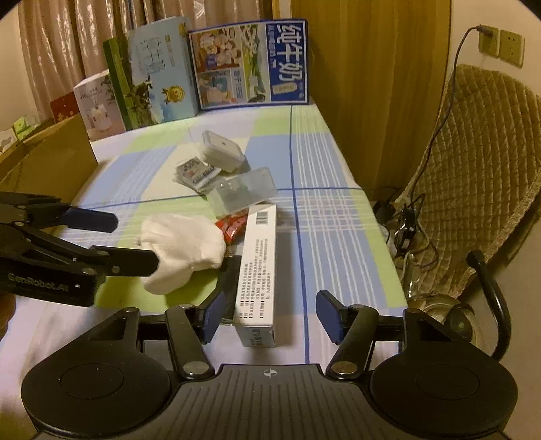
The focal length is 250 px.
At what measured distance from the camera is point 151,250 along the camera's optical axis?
183 millimetres

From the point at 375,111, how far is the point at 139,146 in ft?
2.192

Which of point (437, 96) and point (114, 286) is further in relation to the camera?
point (437, 96)

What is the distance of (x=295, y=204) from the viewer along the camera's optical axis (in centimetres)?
30.2

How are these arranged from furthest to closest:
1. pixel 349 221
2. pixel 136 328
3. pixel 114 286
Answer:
pixel 349 221
pixel 114 286
pixel 136 328

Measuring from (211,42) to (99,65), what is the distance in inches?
50.74

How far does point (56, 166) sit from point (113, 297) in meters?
0.290

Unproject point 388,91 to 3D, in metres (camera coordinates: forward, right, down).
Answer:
(0.616, 0.361, -0.431)

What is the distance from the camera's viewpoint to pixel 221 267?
0.238m

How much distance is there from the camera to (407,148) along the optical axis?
2.479 ft

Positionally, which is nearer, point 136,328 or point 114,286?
point 136,328

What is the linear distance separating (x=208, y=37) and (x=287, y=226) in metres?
0.507

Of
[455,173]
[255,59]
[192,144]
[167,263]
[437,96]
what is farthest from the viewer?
[437,96]

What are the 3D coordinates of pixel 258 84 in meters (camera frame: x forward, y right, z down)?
(0.532, -0.026, -0.360)

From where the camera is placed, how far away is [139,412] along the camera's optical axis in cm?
3.8

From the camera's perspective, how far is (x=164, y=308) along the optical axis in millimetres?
212

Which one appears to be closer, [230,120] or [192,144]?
[192,144]

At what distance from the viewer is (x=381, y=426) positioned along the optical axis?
0.036 m

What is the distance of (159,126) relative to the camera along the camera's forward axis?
55.4 centimetres

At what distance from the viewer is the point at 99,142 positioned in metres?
0.553

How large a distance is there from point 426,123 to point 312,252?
76.4 centimetres

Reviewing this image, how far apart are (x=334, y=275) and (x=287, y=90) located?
49.5 centimetres

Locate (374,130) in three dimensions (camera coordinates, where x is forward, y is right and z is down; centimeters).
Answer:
(71.0, 33.7, -33.3)
